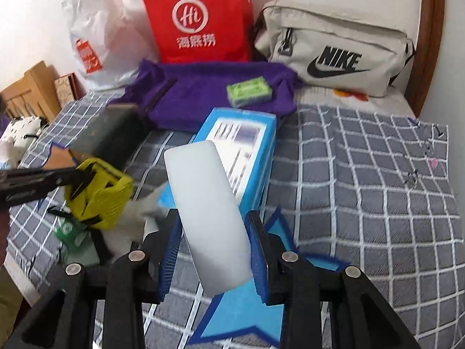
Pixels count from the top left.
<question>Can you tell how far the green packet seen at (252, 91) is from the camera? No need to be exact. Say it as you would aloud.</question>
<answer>thirty-six centimetres</answer>
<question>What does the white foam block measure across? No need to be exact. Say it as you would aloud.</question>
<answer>three centimetres</answer>
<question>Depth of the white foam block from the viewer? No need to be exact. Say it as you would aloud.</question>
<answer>ten centimetres</answer>
